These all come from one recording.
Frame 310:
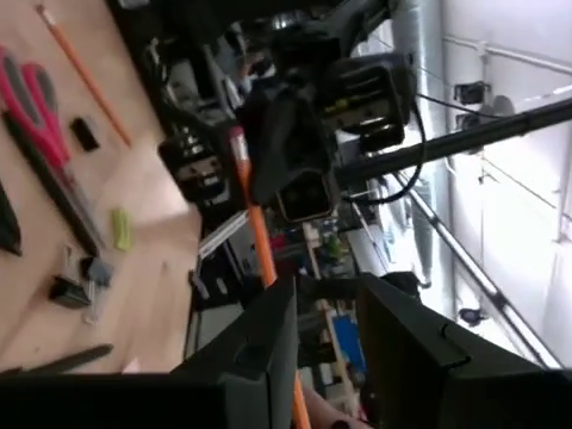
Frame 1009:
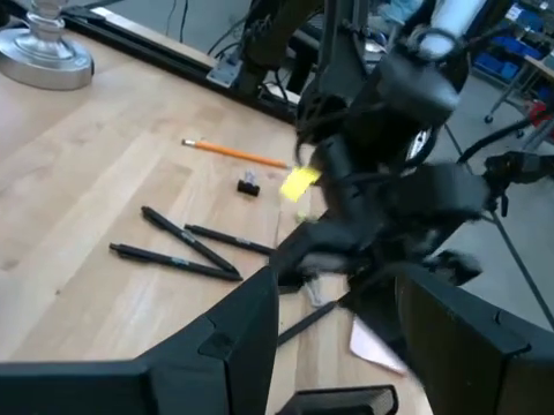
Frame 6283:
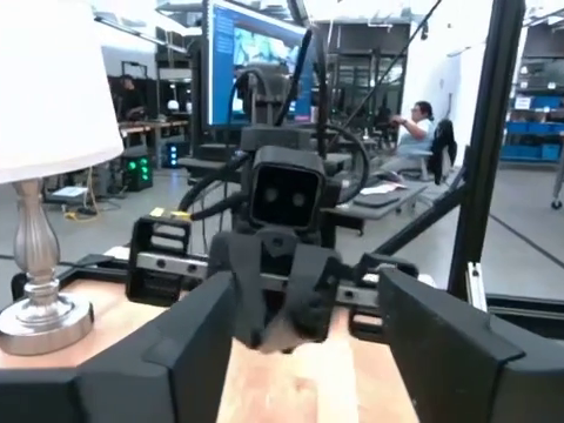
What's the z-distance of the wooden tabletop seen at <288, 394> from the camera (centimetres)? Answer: 47.1 centimeters
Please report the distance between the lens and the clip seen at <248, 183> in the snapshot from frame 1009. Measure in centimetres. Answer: 56.7 centimeters
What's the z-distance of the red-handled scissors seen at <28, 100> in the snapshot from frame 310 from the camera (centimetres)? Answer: 31.8 centimeters
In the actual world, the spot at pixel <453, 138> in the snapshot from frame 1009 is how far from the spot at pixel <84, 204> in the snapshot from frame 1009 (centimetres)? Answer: 405.9 centimeters
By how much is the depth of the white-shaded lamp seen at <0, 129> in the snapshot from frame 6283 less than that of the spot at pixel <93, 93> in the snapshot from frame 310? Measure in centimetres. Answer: 7.0 centimeters
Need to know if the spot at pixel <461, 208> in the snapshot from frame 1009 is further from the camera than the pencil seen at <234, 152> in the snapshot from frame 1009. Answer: no
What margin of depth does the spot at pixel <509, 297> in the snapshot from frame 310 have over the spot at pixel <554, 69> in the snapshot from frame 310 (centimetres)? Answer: 123.4 centimeters
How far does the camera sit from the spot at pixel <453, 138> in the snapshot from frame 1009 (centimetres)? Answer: 384.6 centimeters
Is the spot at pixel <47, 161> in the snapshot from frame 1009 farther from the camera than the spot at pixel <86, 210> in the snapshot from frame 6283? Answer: no
